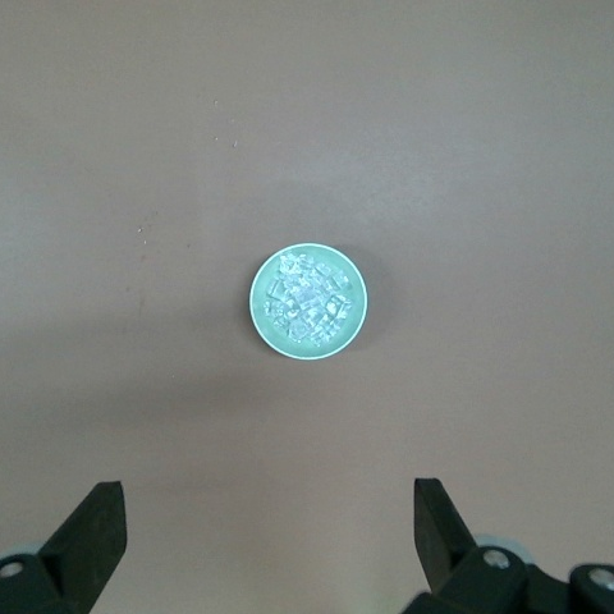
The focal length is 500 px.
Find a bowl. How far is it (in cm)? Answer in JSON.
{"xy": [308, 293], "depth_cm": 59.1}
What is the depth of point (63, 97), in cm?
58.2
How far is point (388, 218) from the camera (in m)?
0.61
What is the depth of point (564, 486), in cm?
65.5
